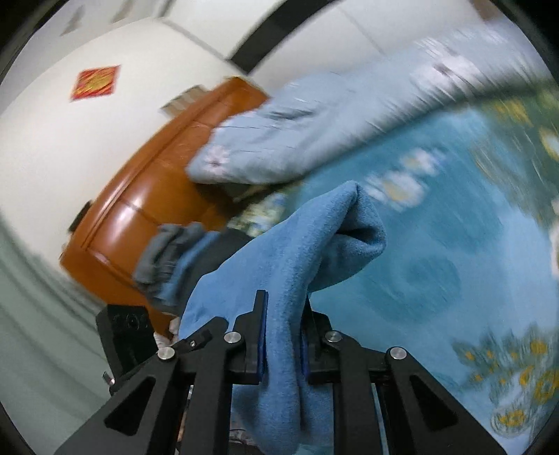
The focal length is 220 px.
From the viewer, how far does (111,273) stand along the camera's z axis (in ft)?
2.304

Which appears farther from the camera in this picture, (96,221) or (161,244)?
(96,221)

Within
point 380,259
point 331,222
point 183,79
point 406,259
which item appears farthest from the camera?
point 183,79

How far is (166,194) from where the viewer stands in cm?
89.6

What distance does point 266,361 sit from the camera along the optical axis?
0.260 ft

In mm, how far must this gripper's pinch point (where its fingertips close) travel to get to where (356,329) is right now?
201

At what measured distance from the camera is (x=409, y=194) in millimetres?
337

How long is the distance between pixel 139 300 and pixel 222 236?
60.6 centimetres

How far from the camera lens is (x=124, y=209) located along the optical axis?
782 mm

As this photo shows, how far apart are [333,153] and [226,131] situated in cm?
56.4

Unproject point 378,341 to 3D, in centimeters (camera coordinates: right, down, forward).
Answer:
(12.9, 13.0, 23.8)

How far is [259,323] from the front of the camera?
8.8cm

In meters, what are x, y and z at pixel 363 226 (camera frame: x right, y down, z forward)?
(0.046, -0.008, 0.111)

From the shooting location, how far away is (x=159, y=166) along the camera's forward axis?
905mm

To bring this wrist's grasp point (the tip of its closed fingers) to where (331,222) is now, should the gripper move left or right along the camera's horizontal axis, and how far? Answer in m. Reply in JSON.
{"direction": "right", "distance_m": 0.024}

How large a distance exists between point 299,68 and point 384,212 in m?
1.661

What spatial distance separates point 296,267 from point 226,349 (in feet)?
0.159

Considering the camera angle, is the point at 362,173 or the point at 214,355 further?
the point at 362,173

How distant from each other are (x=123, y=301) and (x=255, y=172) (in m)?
0.775

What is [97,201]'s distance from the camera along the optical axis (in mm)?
724

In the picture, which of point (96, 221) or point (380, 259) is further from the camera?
point (96, 221)

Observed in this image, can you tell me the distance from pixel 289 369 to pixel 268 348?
0.013 m

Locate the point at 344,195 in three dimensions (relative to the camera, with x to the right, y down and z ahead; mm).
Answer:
(33, -23, 104)

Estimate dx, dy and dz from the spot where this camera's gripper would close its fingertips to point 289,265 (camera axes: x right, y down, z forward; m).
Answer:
(0.004, -0.025, -0.028)

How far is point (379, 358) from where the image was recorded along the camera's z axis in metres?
0.067

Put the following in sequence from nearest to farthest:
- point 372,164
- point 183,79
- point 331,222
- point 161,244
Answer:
point 331,222 → point 161,244 → point 372,164 → point 183,79

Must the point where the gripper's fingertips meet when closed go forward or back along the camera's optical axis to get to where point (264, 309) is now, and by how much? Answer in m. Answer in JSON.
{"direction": "back", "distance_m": 0.032}
